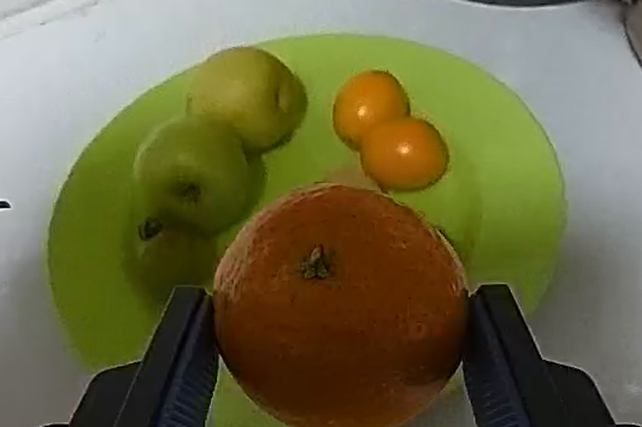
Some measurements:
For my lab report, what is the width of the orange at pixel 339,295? The real-world width of the orange at pixel 339,295 is close to 3.9 centimetres.
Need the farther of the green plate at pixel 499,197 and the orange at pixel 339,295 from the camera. For the green plate at pixel 499,197 versus the orange at pixel 339,295, the deeper object is the green plate.
